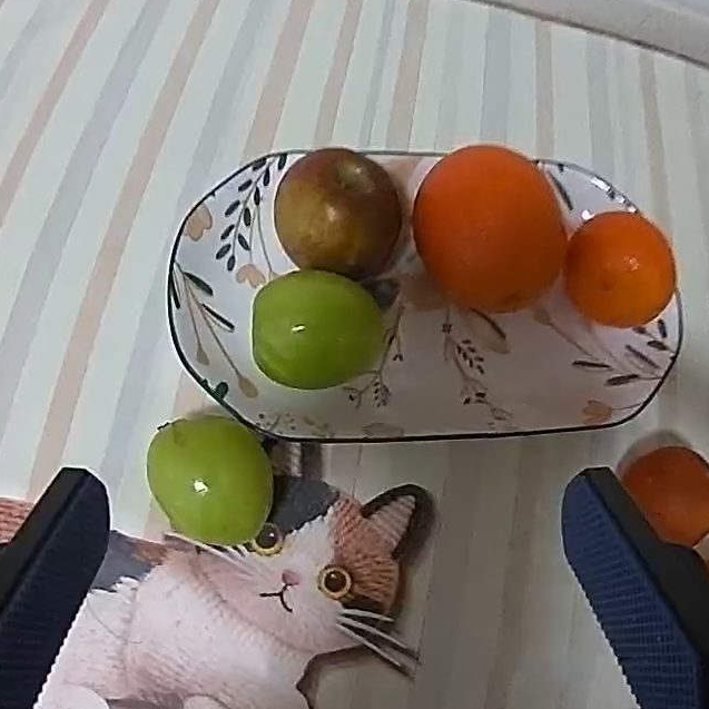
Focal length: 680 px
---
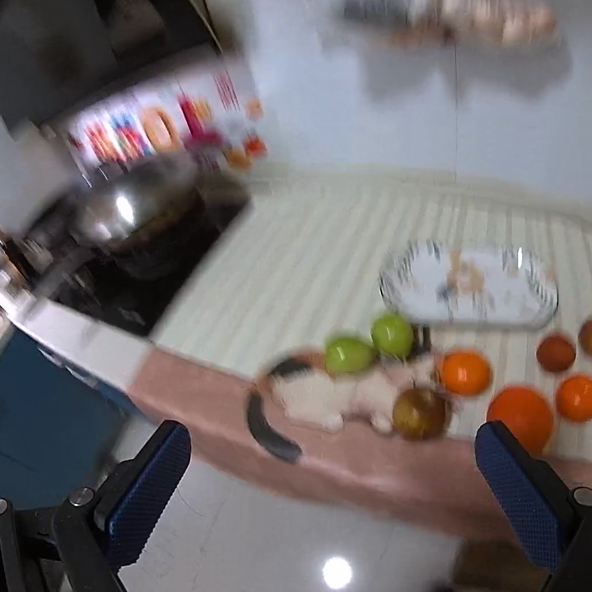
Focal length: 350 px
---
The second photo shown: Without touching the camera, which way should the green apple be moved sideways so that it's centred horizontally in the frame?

left

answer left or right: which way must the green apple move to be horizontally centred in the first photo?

right

